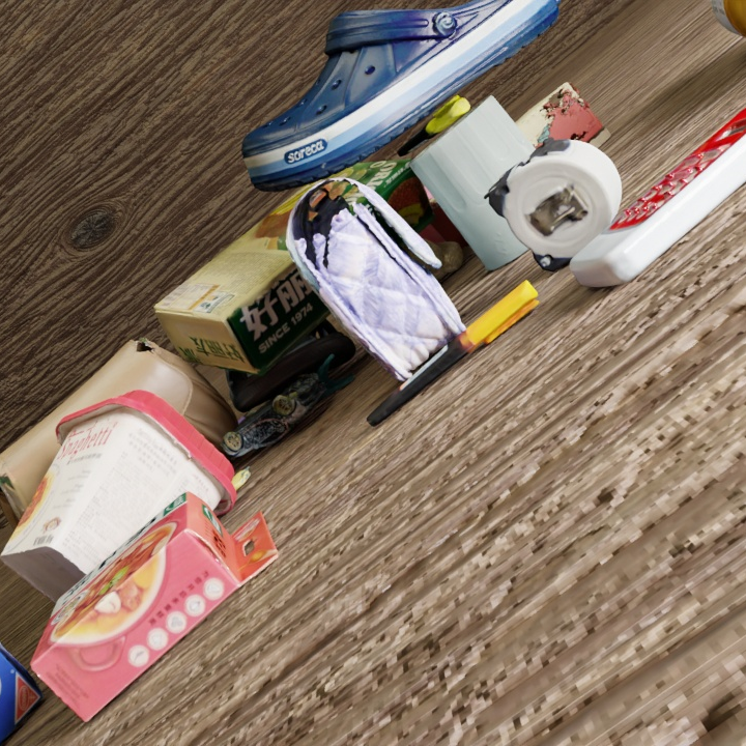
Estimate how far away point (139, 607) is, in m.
0.500
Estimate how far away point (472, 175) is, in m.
0.693
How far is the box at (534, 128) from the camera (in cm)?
86.6
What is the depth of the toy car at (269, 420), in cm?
75.8
